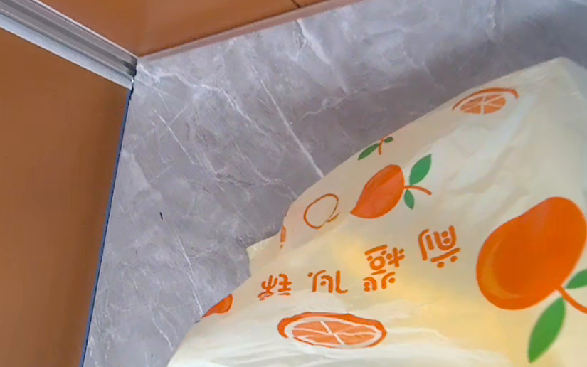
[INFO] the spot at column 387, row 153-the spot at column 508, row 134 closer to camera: the spot at column 508, row 134
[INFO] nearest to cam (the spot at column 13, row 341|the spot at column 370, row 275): the spot at column 370, row 275
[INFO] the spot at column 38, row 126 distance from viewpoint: 667 mm
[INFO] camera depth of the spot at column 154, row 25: 680 mm
